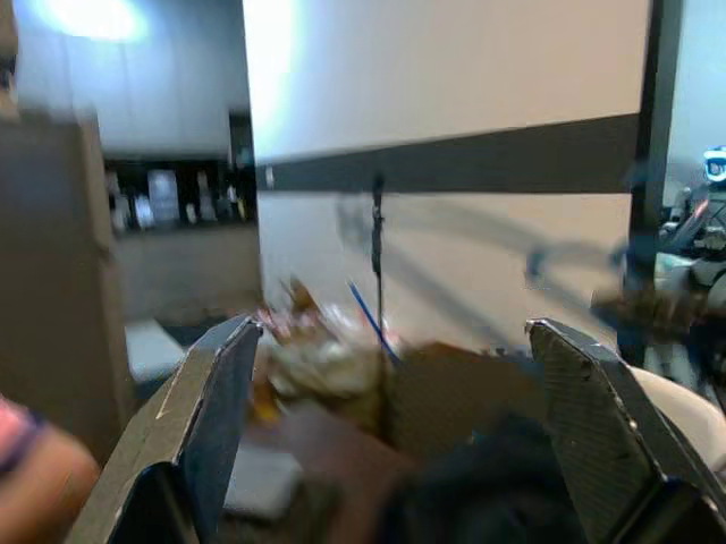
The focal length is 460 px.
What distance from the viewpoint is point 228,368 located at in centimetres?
8.7

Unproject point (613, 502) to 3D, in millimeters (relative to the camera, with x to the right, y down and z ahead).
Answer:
(40, 38, 75)

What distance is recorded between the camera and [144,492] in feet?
0.208

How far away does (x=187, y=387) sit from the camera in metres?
0.078

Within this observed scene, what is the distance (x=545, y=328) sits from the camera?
10.4 cm

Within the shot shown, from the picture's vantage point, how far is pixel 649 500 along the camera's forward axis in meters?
0.068

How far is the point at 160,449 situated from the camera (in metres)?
0.067

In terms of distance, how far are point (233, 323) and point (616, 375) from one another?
0.248 ft

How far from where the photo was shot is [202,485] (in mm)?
73

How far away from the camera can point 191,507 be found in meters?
0.070

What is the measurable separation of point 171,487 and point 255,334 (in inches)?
1.61

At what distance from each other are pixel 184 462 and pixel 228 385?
0.068 feet

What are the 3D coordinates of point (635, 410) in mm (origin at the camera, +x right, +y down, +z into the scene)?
(43, 23, 75)

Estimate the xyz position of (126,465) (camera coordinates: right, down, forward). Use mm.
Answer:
(-35, 28, 66)

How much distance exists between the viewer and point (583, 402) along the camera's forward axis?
3.36 inches

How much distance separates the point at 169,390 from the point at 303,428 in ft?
2.750
